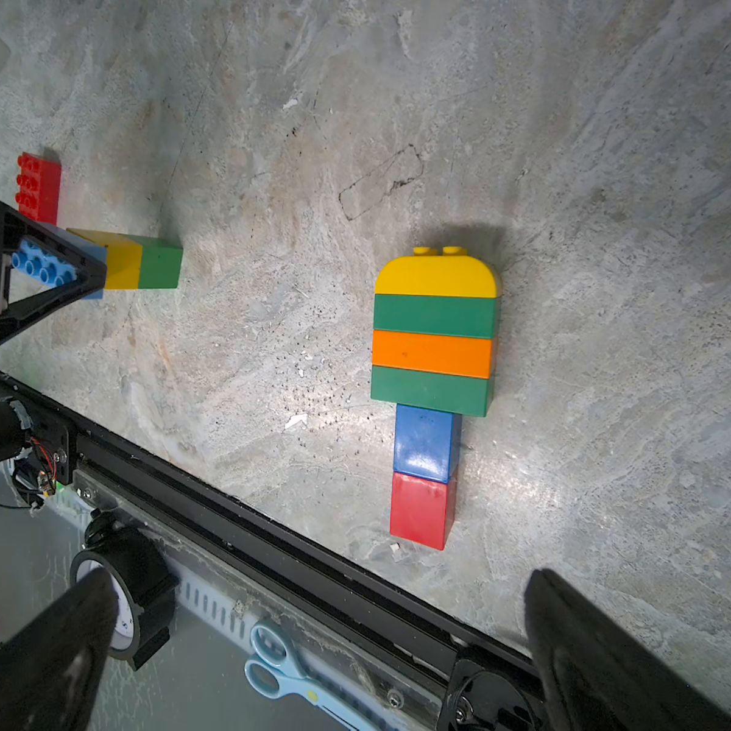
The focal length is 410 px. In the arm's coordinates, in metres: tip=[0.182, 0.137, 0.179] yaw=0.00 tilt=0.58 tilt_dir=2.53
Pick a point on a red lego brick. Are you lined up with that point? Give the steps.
Red lego brick: at (423, 498)
Where the gripper would land: (444, 426)
Error right in the picture ≈ -0.010 m
Error up in the picture ≈ -0.041 m
Picture right, in the arm's axes = (cos(yaw), sin(yaw)) = (cos(0.00), sin(0.00)) = (1.000, 0.000)
Picture up, in the arm's axes = (-sin(yaw), cos(yaw)) = (0.000, 1.000)
Move = error right × picture right + error up × picture up = -0.010 × (1.000, 0.000) + (-0.041) × (0.000, 1.000) = (-0.010, -0.041) m
Target = tip + move = (0.182, 0.137) + (-0.010, -0.041) = (0.172, 0.096) m
Length of the move = √((-0.010)² + (-0.041)²) = 0.042 m
Lined up (within 0.02 m)? 0.042 ≥ 0.02, so no
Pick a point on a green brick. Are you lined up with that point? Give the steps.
Green brick: at (456, 394)
Where the gripper would land: (444, 426)
Error right in the picture ≈ 0.005 m
Error up in the picture ≈ 0.018 m
Picture right, in the arm's axes = (cos(yaw), sin(yaw)) = (cos(0.00), sin(0.00)) = (1.000, 0.000)
Picture up, in the arm's axes = (-sin(yaw), cos(yaw)) = (0.000, 1.000)
Move = error right × picture right + error up × picture up = 0.005 × (1.000, 0.000) + 0.018 × (0.000, 1.000) = (0.005, 0.018) m
Target = tip + move = (0.182, 0.137) + (0.005, 0.018) = (0.187, 0.155) m
Length of the move = √(0.005² + 0.018²) = 0.019 m
Lined up (within 0.02 m)? 0.019 < 0.02, so yes
